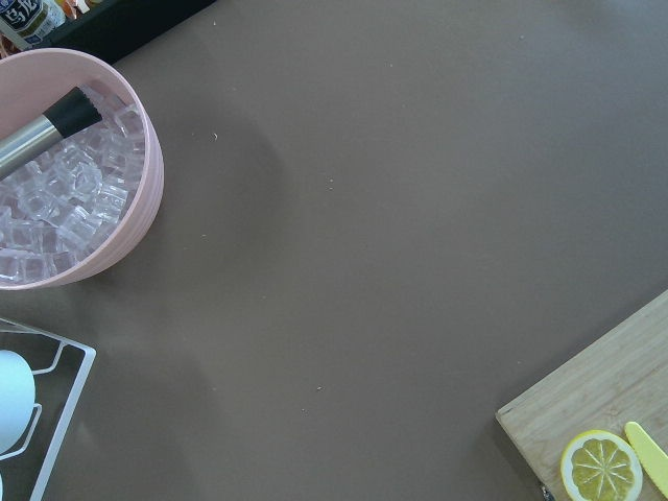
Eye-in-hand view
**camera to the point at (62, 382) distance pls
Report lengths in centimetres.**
It's 43.2 centimetres away.

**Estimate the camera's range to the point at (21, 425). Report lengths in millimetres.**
341 millimetres from the camera.

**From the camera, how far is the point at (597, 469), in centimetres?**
Around 35.7 centimetres.

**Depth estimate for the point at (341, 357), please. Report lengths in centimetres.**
Somewhere near 41.5 centimetres.

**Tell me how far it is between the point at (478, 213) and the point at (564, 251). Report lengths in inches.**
Close to 3.1 inches.

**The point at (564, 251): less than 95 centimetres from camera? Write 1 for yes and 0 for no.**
1

